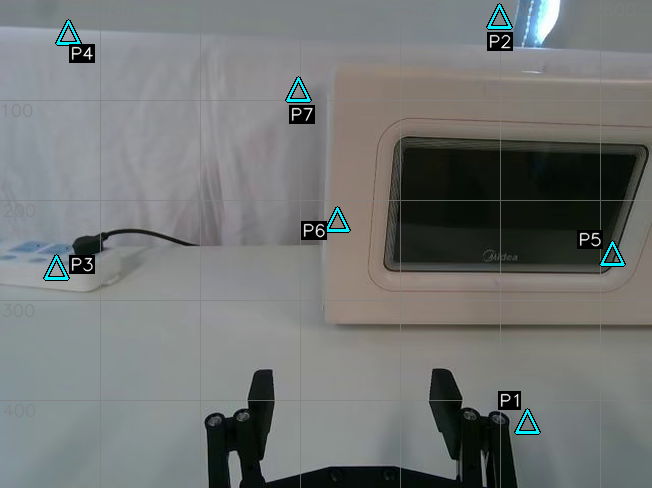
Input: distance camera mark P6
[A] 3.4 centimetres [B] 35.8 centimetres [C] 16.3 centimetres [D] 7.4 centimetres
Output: [B] 35.8 centimetres
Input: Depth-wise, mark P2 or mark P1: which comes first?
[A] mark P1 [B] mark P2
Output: [A] mark P1
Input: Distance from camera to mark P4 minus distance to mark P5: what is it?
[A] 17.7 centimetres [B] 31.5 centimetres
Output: [A] 17.7 centimetres
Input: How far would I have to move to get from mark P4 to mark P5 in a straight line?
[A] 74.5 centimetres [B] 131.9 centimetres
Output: [A] 74.5 centimetres
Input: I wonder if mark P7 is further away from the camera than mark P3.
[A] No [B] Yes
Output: [B] Yes
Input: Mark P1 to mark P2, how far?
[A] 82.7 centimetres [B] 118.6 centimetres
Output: [A] 82.7 centimetres
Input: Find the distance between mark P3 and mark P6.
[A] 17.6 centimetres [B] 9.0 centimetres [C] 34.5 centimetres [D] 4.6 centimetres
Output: [C] 34.5 centimetres
